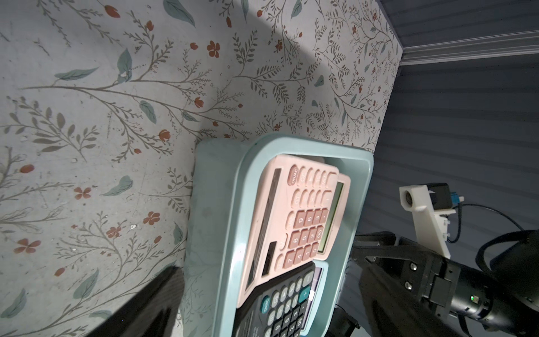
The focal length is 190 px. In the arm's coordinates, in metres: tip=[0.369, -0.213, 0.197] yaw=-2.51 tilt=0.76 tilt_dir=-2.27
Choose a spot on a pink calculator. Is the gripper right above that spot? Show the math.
Pink calculator: pixel (302, 193)
Spot straight below the gripper: (227, 237)
Gap right in the image ≈ 0.091 m
Gap up in the image ≈ -0.003 m
Image right, in the arm's axes = (cos(yaw), sin(yaw)) = (cos(-2.51), sin(-2.51)) = (-0.807, -0.590)
Image up, in the arm's axes = (-sin(yaw), cos(yaw)) = (0.590, -0.807)
Move = gap right × image right + gap up × image up = 0.091 × (-0.807, -0.590) + (-0.003) × (0.590, -0.807) = (-0.075, -0.051) m
New position = tip + move = (0.369, -0.213) + (-0.075, -0.051) = (0.294, -0.264) m
Distance to move = √((-0.075)² + (-0.051)²) = 0.091 m
Lined up (within 0.02 m)? 0.091 ≥ 0.02, so no
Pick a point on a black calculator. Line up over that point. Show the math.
Black calculator: pixel (270, 315)
Spot straight below the gripper: (227, 237)
Gap right in the image ≈ 0.051 m
Gap up in the image ≈ -0.124 m
Image right, in the arm's axes = (cos(yaw), sin(yaw)) = (cos(-2.51), sin(-2.51)) = (-0.807, -0.590)
Image up, in the arm's axes = (-sin(yaw), cos(yaw)) = (0.590, -0.807)
Move = gap right × image right + gap up × image up = 0.051 × (-0.807, -0.590) + (-0.124) × (0.590, -0.807) = (-0.114, 0.070) m
New position = tip + move = (0.369, -0.213) + (-0.114, 0.070) = (0.255, -0.143) m
Distance to move = √((-0.114)² + 0.070²) = 0.134 m
Lined up before the move (within 0.02 m)? 0.134 ≥ 0.02, so no
